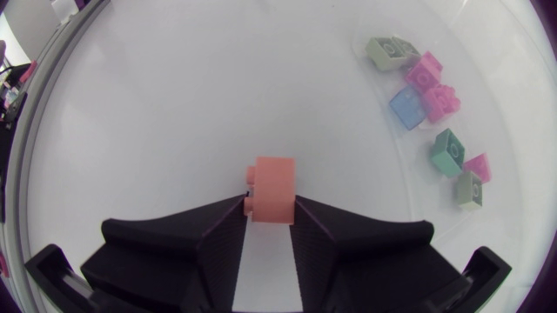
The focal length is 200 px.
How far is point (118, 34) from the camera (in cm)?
16.8
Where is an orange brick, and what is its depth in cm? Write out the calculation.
Position in the image: (273, 189)
Edges: (268, 223), (272, 156)
Apparent size = sqrt((272 - 268)^2 + (223 - 156)^2) = 67 px
Actual size ≈ 3.2 cm
Distance = focal length * actual size / apparent size = 200 * 3.2 / 67 = 9.6 cm
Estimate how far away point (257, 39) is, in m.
0.17
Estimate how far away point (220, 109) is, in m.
0.14
